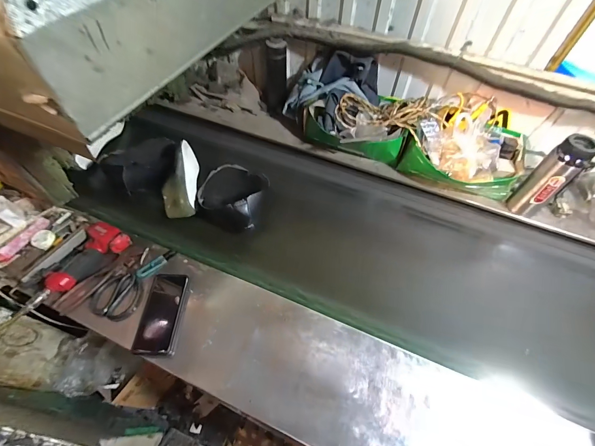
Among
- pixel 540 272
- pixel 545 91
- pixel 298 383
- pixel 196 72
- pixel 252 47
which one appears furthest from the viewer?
pixel 196 72

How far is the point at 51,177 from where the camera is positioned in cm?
77.5

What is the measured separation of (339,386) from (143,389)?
3.394 feet

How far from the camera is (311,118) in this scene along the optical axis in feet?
3.010

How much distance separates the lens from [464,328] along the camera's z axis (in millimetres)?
1014

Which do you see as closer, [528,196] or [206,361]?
[206,361]

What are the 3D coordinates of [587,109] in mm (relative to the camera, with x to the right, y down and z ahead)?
(737, -290, 748)

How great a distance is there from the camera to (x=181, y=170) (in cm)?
80.5

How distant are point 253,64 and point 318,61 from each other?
27.3 centimetres

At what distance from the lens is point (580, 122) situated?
79.2 centimetres

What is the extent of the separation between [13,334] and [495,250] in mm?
1502

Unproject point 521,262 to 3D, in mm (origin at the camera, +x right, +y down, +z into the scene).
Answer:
(700, 123, 917)

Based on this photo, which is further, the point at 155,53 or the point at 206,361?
the point at 206,361

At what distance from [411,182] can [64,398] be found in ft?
4.335

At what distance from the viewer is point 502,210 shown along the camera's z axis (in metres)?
0.880

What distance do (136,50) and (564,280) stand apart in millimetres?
1194

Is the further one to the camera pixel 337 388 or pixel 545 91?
pixel 545 91

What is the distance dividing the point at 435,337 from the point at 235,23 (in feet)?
3.634

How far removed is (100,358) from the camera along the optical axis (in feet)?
3.302

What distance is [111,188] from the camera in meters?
0.888

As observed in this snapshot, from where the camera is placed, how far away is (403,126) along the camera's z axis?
845 mm

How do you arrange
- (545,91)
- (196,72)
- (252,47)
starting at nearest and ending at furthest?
(545,91), (252,47), (196,72)

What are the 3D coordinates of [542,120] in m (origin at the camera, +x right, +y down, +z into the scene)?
(0.686, -0.288, 0.823)
